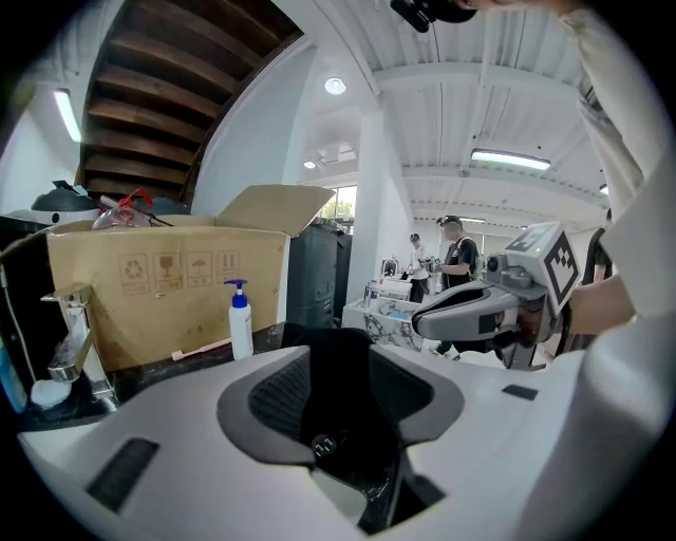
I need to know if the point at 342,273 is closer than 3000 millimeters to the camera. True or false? true
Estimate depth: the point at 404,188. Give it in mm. 3019 millimeters
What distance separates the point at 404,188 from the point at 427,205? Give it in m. 1.588 meters
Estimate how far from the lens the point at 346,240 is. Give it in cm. 156.4 centimeters
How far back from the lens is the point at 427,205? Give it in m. 4.079 meters
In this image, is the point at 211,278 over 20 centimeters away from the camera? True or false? true
